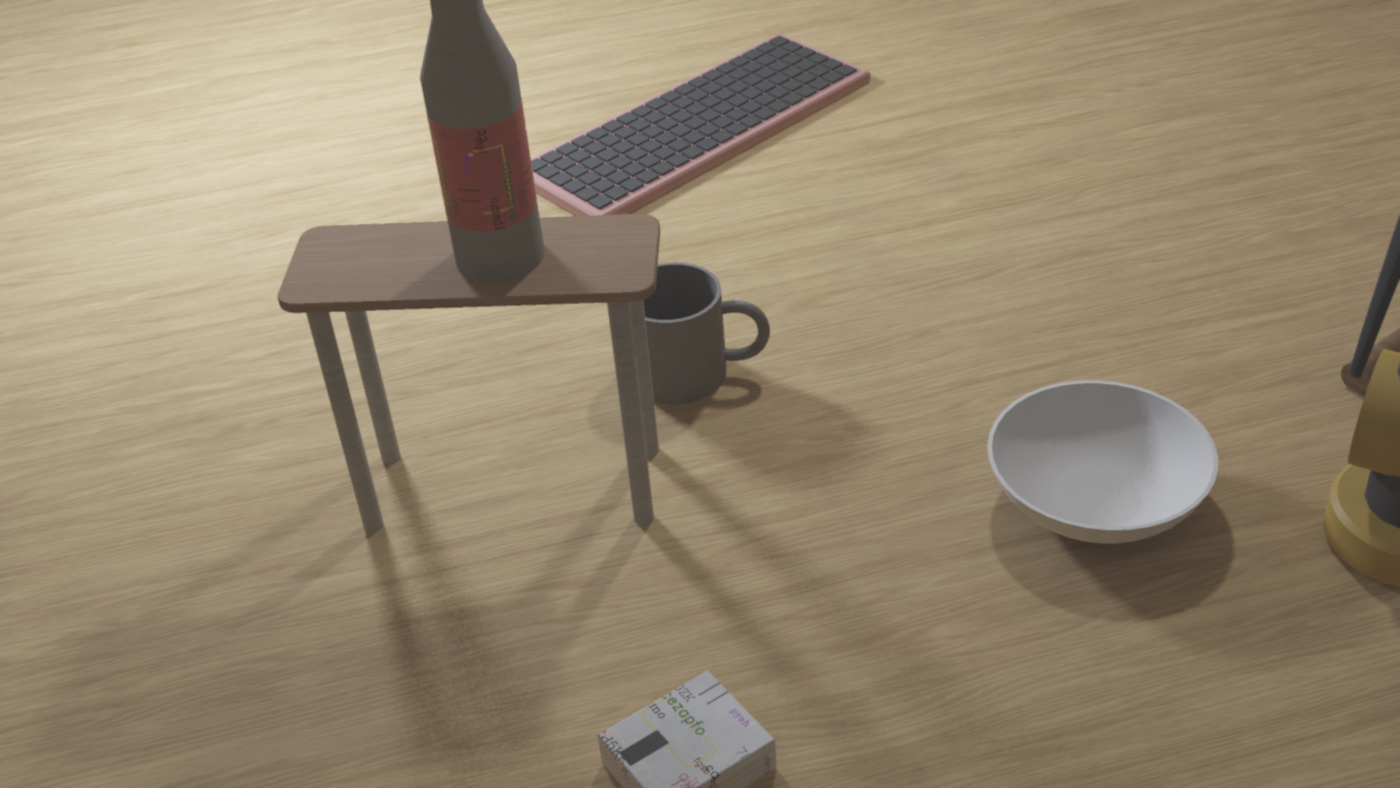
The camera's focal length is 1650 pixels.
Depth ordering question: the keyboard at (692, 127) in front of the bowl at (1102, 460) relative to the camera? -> no
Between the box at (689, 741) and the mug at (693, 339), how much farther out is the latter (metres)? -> approximately 0.26 m
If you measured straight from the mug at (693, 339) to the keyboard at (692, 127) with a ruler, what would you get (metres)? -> approximately 0.40 m
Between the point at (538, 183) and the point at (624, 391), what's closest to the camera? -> the point at (624, 391)
